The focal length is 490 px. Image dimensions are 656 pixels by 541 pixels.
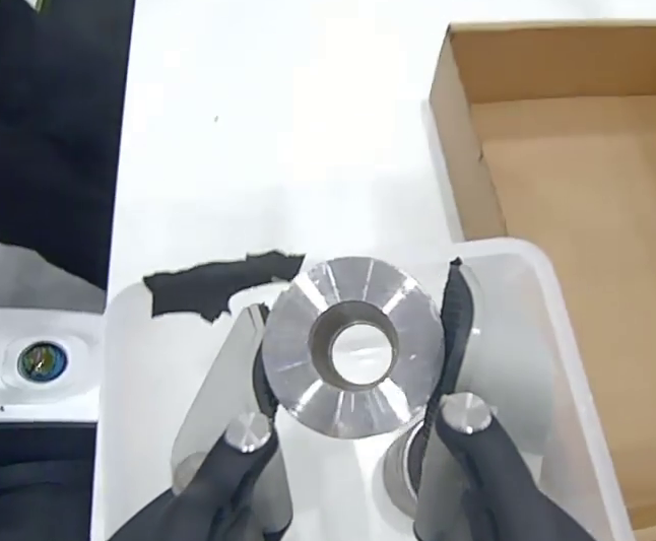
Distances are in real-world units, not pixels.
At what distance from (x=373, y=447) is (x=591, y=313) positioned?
0.549ft

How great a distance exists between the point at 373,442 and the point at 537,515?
21.6 cm

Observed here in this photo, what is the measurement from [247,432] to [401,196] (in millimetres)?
281

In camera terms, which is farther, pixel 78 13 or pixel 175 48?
pixel 78 13

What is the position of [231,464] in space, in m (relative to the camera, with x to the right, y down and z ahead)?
(-0.017, 0.033, 0.082)

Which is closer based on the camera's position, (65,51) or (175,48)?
(175,48)

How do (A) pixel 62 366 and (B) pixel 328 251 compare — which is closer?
(B) pixel 328 251

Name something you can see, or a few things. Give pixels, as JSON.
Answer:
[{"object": "shiny metal ring", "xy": [297, 345]}, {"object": "clear plastic bin", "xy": [554, 296]}]

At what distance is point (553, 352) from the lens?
20.1 cm

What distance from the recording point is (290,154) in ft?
1.196

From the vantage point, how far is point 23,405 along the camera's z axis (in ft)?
1.686

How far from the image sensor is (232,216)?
342 millimetres

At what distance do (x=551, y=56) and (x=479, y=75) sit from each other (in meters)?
0.054

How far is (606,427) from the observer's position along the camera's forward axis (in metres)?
0.270

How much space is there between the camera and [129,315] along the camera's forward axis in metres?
0.211

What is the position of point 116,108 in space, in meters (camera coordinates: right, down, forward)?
(-0.252, -0.192, 0.610)

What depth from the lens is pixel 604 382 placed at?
11.10 inches

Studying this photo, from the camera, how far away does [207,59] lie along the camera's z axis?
15.99 inches
